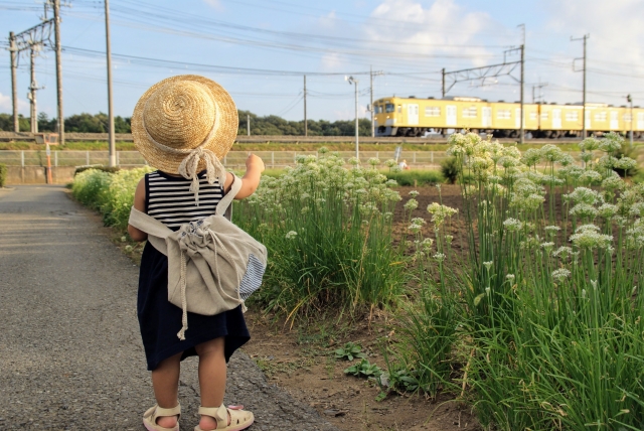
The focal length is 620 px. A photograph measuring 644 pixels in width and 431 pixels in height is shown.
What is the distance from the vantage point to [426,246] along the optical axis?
3717 millimetres

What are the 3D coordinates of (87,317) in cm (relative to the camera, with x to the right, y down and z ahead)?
(-191, 83, 507)

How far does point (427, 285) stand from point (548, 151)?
1045 millimetres

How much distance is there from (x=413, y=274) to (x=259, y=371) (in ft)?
5.45

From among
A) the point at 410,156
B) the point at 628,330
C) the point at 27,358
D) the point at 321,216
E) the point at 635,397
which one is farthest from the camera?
the point at 410,156

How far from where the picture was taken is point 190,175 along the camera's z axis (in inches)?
114

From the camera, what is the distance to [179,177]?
297cm

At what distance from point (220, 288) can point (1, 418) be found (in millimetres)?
1322

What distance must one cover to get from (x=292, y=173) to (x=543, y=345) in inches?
130

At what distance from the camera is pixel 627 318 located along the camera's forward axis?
2.69m

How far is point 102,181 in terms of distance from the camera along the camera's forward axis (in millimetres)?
16609

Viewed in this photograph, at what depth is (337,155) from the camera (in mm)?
5570

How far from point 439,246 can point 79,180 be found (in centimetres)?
1969

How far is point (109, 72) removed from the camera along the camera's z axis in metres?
24.2

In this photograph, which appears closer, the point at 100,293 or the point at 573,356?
the point at 573,356

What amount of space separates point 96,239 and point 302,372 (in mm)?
7006

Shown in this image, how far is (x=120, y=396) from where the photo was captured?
3406mm

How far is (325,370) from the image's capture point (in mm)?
3949

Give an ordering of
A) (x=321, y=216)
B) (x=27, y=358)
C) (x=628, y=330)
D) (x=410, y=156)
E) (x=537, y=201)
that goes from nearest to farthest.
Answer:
1. (x=628, y=330)
2. (x=537, y=201)
3. (x=27, y=358)
4. (x=321, y=216)
5. (x=410, y=156)

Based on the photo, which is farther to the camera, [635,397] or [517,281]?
[517,281]

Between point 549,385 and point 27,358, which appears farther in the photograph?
point 27,358

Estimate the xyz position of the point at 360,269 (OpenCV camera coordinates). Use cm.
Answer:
(29, 40, 466)

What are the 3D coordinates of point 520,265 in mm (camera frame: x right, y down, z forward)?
(1060, 266, 3330)
